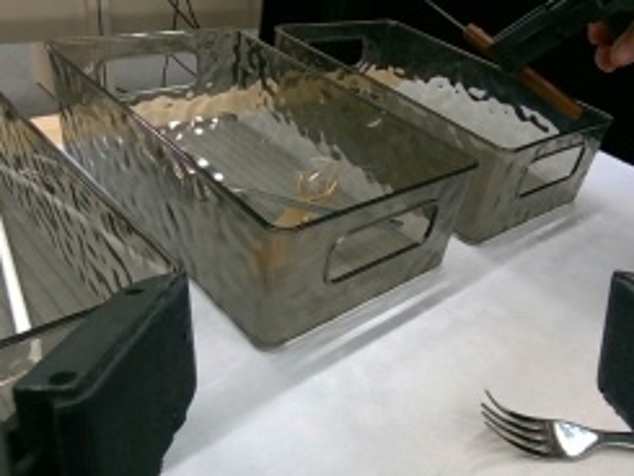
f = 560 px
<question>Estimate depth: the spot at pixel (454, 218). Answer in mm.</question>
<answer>343</answer>
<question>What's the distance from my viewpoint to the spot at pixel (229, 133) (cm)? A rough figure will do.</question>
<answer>49</answer>
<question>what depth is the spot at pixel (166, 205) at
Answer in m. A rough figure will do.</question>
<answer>0.32</answer>
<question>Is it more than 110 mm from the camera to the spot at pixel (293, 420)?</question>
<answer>yep</answer>
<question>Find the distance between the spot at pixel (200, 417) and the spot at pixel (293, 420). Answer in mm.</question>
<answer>42</answer>
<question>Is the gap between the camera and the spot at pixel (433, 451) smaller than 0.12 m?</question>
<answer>nope</answer>
